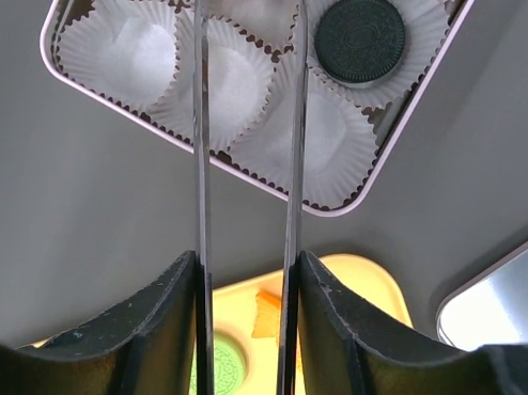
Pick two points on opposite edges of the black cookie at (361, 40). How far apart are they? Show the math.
Real size: about 4.7 cm
Edge pixels: (331, 5), (389, 73)
Size in pixels = sqrt((389 - 331)^2 + (73 - 5)^2) = 89 px
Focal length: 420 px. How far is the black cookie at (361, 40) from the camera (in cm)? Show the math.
Depth = focal length * real size / size in pixels = 420 * 4.7 / 89 = 22.2 cm
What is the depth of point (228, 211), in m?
0.261
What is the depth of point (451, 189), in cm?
23.8
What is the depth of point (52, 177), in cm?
27.8
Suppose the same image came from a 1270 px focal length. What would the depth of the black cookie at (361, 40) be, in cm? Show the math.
Depth = focal length * real size / size in pixels = 1270 * 4.7 / 89 = 67.1 cm
